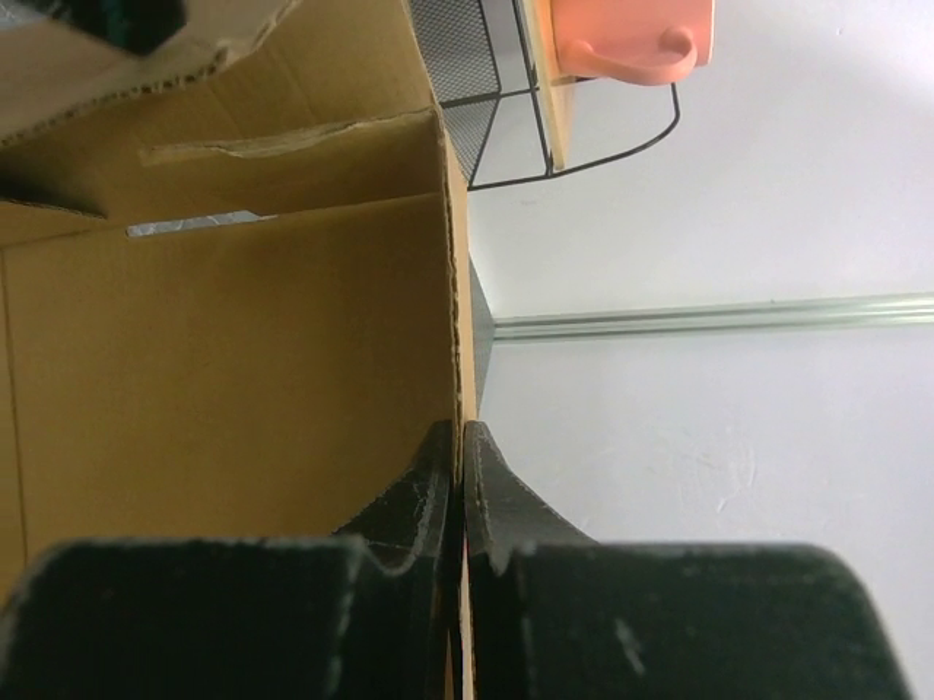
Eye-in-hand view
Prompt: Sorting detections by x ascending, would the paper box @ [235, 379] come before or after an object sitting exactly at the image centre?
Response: before

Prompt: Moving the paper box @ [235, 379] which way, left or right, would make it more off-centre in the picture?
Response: left

